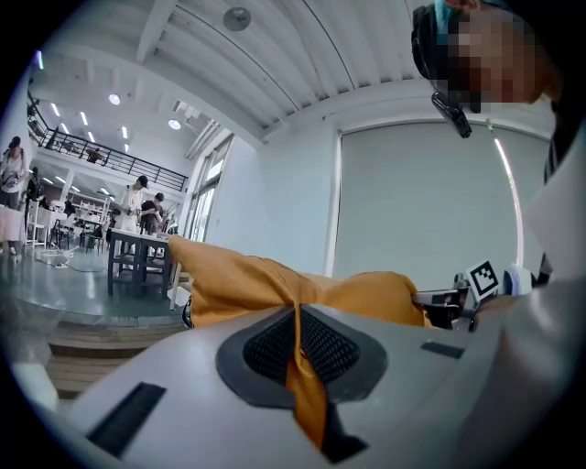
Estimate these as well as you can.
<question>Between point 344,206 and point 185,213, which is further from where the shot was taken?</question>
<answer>Point 185,213.</answer>
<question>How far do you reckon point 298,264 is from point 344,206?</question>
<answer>2.2 feet.</answer>
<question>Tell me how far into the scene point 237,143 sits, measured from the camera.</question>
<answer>8.2 feet.</answer>
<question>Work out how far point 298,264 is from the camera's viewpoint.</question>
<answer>3.8 feet.</answer>
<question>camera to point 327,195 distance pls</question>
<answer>3.7 feet.</answer>
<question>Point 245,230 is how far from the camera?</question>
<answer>5.5 feet.</answer>
